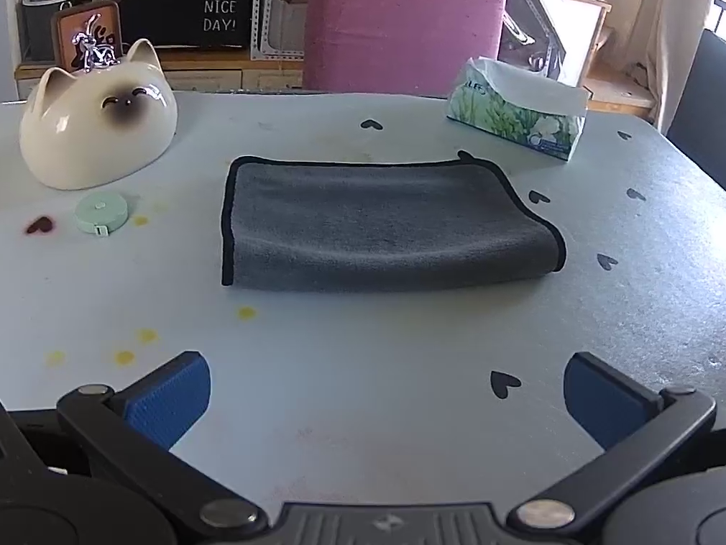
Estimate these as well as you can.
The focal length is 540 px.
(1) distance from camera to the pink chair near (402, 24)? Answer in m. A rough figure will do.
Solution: The distance between the lens and the pink chair near (402, 24) is 1.83 m.
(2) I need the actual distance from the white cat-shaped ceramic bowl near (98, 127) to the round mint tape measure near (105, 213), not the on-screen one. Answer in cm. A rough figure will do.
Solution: Straight-line distance, the white cat-shaped ceramic bowl near (98, 127) to the round mint tape measure near (105, 213): 8 cm.
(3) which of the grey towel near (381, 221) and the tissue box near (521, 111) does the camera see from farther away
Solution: Between the tissue box near (521, 111) and the grey towel near (381, 221), the one that lies farther from the camera is the tissue box.
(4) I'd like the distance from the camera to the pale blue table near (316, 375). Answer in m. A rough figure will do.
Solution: From the viewpoint of this photo, the pale blue table near (316, 375) is 0.36 m away.
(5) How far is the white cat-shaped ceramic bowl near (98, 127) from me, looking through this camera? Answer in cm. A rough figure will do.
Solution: Along the camera's viewing axis, the white cat-shaped ceramic bowl near (98, 127) is 45 cm out.
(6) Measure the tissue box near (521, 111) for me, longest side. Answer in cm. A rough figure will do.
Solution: The overall length of the tissue box near (521, 111) works out to 18 cm.
